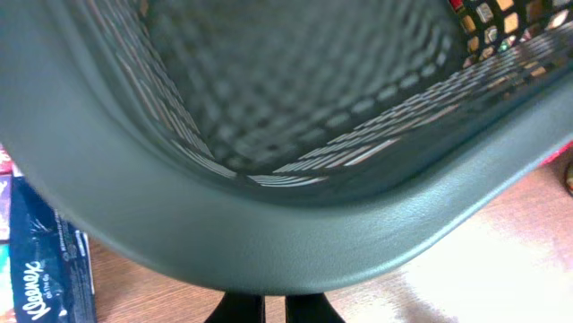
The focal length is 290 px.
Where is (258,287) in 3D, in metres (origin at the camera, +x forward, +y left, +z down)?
(0.068, 0.007, 0.029)

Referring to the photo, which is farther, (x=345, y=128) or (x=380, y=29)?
(x=380, y=29)

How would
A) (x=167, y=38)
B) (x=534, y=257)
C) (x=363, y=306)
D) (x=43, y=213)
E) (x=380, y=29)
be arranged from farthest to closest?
(x=534, y=257)
(x=380, y=29)
(x=363, y=306)
(x=167, y=38)
(x=43, y=213)

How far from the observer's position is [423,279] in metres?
0.36

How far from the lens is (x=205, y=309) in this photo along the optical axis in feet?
1.02

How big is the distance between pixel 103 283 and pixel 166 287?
63 millimetres

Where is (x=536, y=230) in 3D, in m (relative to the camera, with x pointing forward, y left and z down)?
(0.405, -0.352, 0.095)

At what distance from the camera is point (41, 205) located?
0.822 feet

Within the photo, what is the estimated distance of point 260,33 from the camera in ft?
1.12

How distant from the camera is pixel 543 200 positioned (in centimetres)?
41.5

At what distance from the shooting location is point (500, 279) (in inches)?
15.09

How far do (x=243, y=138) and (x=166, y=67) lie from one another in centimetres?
11.2

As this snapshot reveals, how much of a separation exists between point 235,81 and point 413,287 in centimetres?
32.8

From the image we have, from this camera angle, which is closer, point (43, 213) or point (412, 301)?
point (43, 213)

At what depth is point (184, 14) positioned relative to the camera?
324mm

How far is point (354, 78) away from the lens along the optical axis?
355 mm

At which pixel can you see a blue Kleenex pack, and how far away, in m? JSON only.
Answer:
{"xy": [37, 268], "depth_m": 0.238}

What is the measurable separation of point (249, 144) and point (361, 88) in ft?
0.50
